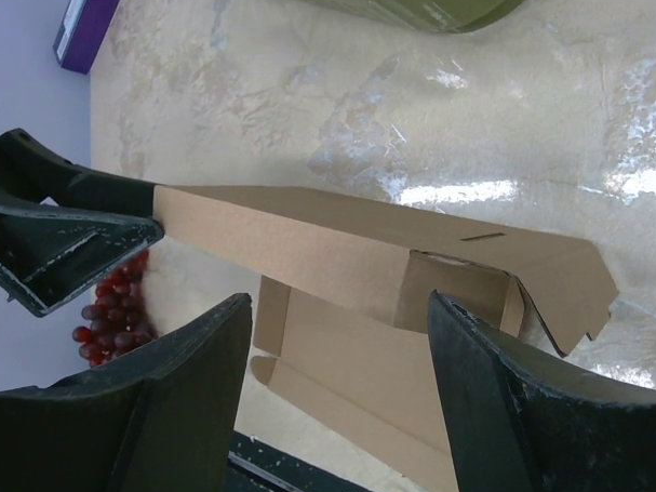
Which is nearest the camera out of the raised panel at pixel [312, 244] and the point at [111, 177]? The raised panel at pixel [312, 244]
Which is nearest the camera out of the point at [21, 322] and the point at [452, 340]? The point at [452, 340]
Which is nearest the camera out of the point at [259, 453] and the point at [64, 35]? The point at [259, 453]
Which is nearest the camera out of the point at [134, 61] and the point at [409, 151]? The point at [409, 151]
